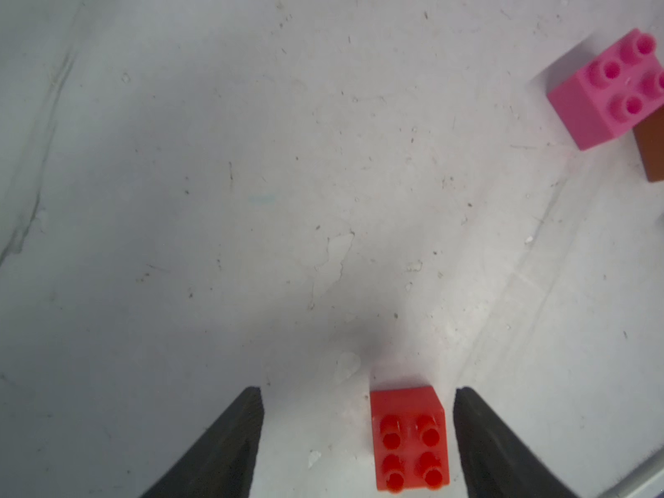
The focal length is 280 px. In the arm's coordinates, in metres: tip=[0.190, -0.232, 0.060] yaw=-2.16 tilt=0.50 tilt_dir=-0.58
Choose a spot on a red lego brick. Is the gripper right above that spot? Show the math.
Red lego brick: pixel (407, 413)
Going straight down, the gripper lands at: (361, 359)
Gap right in the picture ≈ 0.019 m
Gap up in the picture ≈ -0.016 m
Picture right, in the arm's axes = (cos(yaw), sin(yaw)) = (cos(-2.16), sin(-2.16)) = (-0.556, -0.831)
Picture up, in the arm's axes = (-sin(yaw), cos(yaw)) = (0.831, -0.556)
Move = gap right · picture right + gap up · picture up = 0.019 · (-0.556, -0.831) + (-0.016) · (0.831, -0.556) = (-0.024, -0.007) m
New position = tip + move = (0.190, -0.232) + (-0.024, -0.007) = (0.166, -0.239) m
Length of the move = √((-0.024)² + (-0.007)²) = 0.025 m
Lined up (within 0.02 m)? 0.025 ≥ 0.02, so no
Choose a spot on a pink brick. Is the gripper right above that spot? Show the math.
Pink brick: pixel (623, 85)
Going straight down, the gripper lands at: (361, 359)
Gap right in the picture ≈ 0.110 m
Gap up in the picture ≈ 0.114 m
Picture right, in the arm's axes = (cos(yaw), sin(yaw)) = (cos(-2.16), sin(-2.16)) = (-0.556, -0.831)
Picture up, in the arm's axes = (-sin(yaw), cos(yaw)) = (0.831, -0.556)
Move = gap right · picture right + gap up · picture up = 0.110 · (-0.556, -0.831) + 0.114 · (0.831, -0.556) = (0.034, -0.155) m
New position = tip + move = (0.190, -0.232) + (0.034, -0.155) = (0.224, -0.387) m
Length of the move = √(0.034² + (-0.155)²) = 0.159 m
Lined up (within 0.02 m)? 0.159 ≥ 0.02, so no
